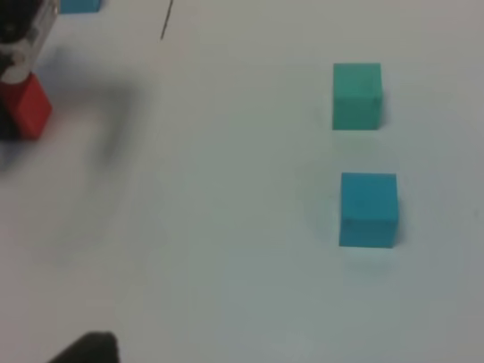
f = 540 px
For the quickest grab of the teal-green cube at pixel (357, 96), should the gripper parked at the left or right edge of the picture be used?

Right

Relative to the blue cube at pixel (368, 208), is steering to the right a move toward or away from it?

Toward

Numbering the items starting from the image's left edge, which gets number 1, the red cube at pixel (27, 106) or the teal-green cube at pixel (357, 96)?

The red cube

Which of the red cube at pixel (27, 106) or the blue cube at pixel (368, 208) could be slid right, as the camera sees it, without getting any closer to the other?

The blue cube

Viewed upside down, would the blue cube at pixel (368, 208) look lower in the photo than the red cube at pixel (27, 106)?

No

